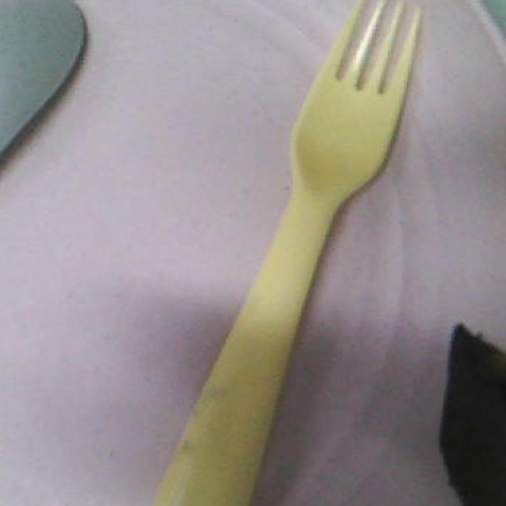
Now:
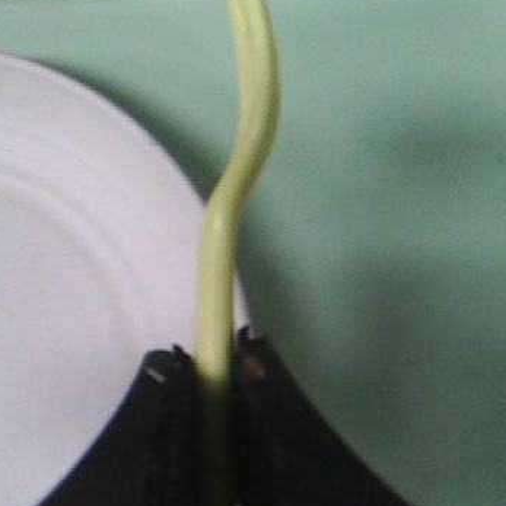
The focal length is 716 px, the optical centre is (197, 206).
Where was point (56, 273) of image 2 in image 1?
[281, 99]
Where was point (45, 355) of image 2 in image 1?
[266, 183]
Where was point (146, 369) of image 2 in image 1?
on the gripper
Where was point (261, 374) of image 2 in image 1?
on the gripper
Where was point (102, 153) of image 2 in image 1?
out of view
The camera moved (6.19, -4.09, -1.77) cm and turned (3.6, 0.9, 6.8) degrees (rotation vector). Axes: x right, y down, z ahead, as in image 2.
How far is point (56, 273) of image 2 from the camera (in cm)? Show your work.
Match in image 1: (281, 99)
Lens distortion: small
With the camera's turn undone = (281, 99) rotated by (-3.6, -0.9, -6.8) degrees = (259, 136)
Parallax in x = 259 - 56 = 203 px
Pixels from centre = 259 - 197 = 62 px
Depth = (focal length × move right - pixels from centre × move ahead) / parallax = (716 × 6.19 - 62 × (-1.77)) / 203 = (4432.04 - (-109.74)) / 203 = 4541.78 / 203 = 22.4 cm
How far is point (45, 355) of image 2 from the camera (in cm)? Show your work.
Match in image 1: (266, 183)
Lens distortion: small
With the camera's turn undone = (266, 183) rotated by (-3.6, -0.9, -6.8) degrees = (254, 221)
Parallax in x = 254 - 45 = 209 px
Pixels from centre = 254 - 197 = 57 px
Depth = (focal length × move right - pixels from centre × move ahead) / parallax = (716 × 6.19 - 57 × (-1.77)) / 209 = (4432.04 - (-100.89)) / 209 = 4532.93 / 209 = 21.7 cm
